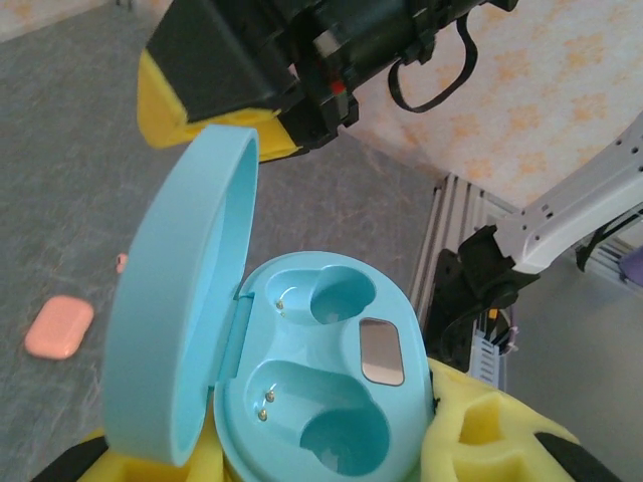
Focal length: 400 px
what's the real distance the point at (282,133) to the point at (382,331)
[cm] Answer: 17.9 cm
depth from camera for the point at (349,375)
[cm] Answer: 7.1 cm
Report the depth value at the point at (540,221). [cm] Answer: 42.7 cm
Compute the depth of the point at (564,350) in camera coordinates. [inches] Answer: 23.9 in
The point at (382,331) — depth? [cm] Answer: 8.1 cm
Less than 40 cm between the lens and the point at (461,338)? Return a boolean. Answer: False
